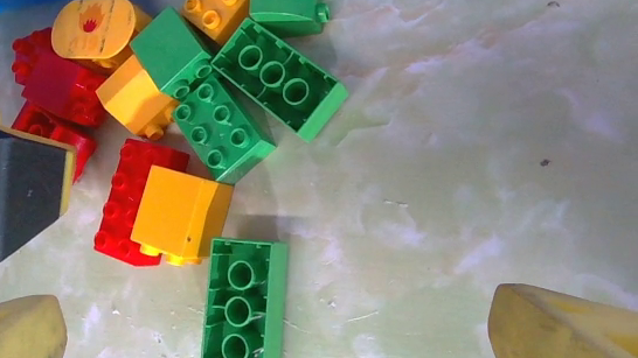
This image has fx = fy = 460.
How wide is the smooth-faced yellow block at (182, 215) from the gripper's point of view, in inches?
About 1.7 inches

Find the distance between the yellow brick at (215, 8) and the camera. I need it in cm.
About 24.8 centimeters

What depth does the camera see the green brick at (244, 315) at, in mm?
About 207 millimeters

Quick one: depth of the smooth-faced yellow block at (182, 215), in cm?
About 21.4 centimeters

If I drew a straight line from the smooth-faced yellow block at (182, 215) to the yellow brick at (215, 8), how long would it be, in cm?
About 11.2 centimeters

